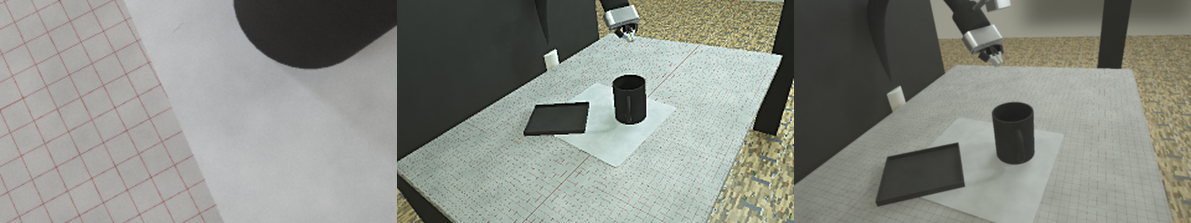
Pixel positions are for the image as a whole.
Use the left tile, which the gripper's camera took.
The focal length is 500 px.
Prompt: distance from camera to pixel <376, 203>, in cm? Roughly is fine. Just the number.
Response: 28

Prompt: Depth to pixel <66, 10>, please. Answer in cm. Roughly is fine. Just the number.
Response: 28

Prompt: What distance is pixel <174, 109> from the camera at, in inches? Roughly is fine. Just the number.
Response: 11

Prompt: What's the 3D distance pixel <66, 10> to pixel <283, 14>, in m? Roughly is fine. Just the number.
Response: 0.13

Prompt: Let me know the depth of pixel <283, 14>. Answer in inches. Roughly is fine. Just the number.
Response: 9

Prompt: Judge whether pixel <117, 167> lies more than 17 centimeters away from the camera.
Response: yes

